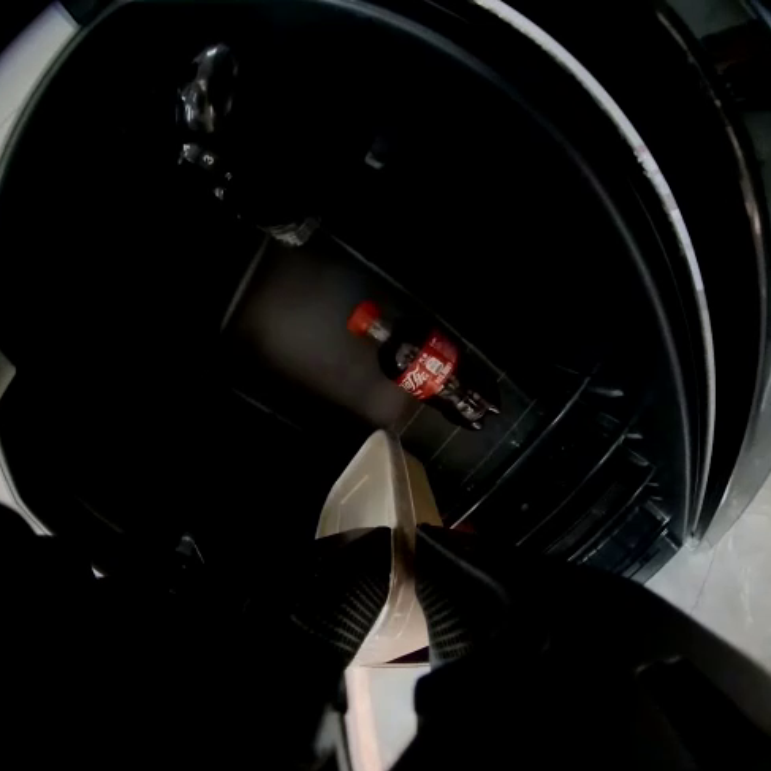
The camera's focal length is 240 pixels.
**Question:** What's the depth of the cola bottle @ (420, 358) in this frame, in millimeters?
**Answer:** Around 193mm.

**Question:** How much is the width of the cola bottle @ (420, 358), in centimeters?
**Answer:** Looks like 6.0cm.

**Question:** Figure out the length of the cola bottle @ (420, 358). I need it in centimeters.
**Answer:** Looks like 15.5cm.

